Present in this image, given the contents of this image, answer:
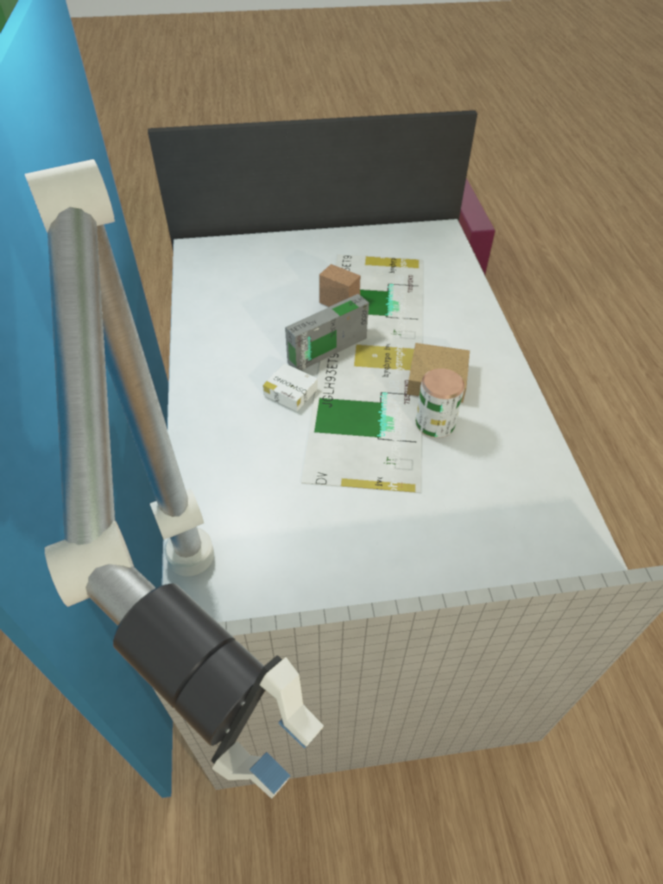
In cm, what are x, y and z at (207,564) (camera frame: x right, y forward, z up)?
(-19.1, 97.8, -18.8)

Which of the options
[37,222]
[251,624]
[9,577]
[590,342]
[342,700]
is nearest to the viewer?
[9,577]

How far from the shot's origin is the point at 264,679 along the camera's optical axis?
18.10 inches

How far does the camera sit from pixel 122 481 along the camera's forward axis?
122.8 cm

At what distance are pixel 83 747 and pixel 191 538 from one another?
2.734 feet

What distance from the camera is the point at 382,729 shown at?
120.2 centimetres

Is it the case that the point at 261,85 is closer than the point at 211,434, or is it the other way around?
the point at 211,434

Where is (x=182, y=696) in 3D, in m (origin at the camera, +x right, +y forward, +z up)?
(-0.112, 0.478, -0.191)

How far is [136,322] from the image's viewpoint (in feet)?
5.05

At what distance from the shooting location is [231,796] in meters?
1.38

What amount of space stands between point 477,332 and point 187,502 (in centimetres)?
76.0

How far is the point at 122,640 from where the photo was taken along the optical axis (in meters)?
0.50

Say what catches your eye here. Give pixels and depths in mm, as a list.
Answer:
- can (439, 402): 1083 mm

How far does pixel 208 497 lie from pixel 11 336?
1.386 feet

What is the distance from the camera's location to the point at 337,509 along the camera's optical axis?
105.9 cm

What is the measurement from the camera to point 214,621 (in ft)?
1.71

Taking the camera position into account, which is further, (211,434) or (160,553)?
(160,553)

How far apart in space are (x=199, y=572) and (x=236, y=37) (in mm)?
4454
